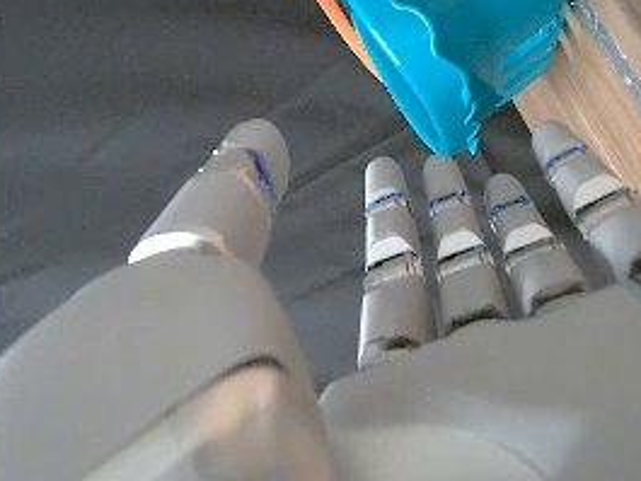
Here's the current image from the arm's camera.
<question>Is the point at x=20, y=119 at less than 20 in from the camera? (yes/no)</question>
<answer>No.</answer>
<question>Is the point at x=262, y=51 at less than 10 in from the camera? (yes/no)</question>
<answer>No.</answer>
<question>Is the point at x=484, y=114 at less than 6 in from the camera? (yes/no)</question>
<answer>No.</answer>
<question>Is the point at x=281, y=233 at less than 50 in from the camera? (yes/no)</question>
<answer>Yes.</answer>
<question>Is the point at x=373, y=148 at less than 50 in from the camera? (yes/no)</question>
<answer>Yes.</answer>
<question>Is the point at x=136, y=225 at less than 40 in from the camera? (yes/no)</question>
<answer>Yes.</answer>
